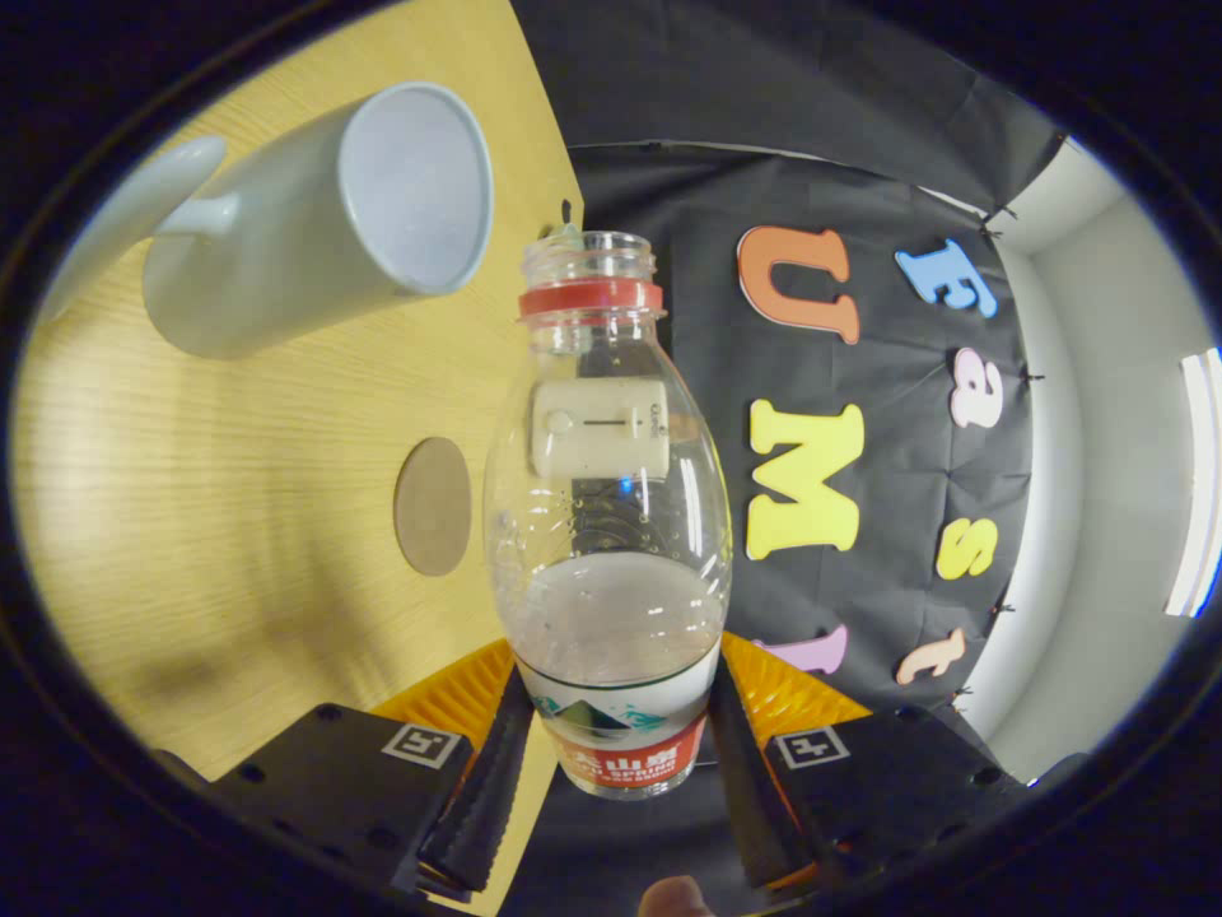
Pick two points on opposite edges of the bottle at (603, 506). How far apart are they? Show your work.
Real size ≈ 5.6 cm
Endpoints: (487, 513), (727, 500)
Size in pixels = √((727 - 487)² + (513 - 500)²) = 240 px
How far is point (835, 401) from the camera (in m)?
0.805
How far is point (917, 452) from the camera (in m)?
0.829
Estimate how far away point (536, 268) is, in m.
0.086
